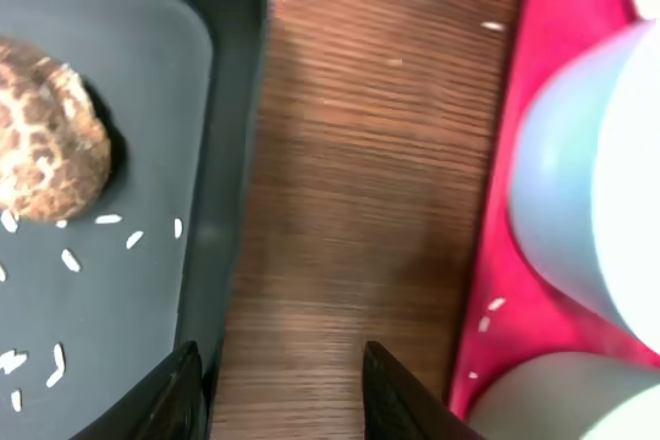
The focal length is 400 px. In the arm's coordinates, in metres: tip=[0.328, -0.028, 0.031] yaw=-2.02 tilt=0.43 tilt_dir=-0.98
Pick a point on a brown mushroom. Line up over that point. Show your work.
Brown mushroom: pixel (5, 127)
Spot straight below the gripper: (253, 305)
Error right in the image ≈ -0.064 m
Error up in the image ≈ 0.055 m
Image right, in the arm's axes = (cos(yaw), sin(yaw)) = (cos(-2.02), sin(-2.02)) = (-0.434, -0.901)
Image up, in the arm's axes = (-sin(yaw), cos(yaw)) = (0.901, -0.434)
Move = error right × image right + error up × image up = -0.064 × (-0.434, -0.901) + 0.055 × (0.901, -0.434) = (0.077, 0.034) m
Goal = tip + move = (0.328, -0.028) + (0.077, 0.034) = (0.405, 0.006) m
Length of the move = √(0.077² + 0.034²) = 0.084 m
Lined up before the move (within 0.02 m)? 0.084 ≥ 0.02, so no
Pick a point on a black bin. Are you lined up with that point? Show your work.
Black bin: pixel (139, 183)
Spot straight below the gripper: (253, 305)
Error right in the image ≈ -0.036 m
Error up in the image ≈ 0.043 m
Image right, in the arm's axes = (cos(yaw), sin(yaw)) = (cos(-2.02), sin(-2.02)) = (-0.434, -0.901)
Image up, in the arm's axes = (-sin(yaw), cos(yaw)) = (0.901, -0.434)
Move = error right × image right + error up × image up = -0.036 × (-0.434, -0.901) + 0.043 × (0.901, -0.434) = (0.054, 0.014) m
Goal = tip + move = (0.328, -0.028) + (0.054, 0.014) = (0.382, -0.014) m
Length of the move = √(0.054² + 0.014²) = 0.056 m
Lined up (within 0.02 m)? 0.056 ≥ 0.02, so no
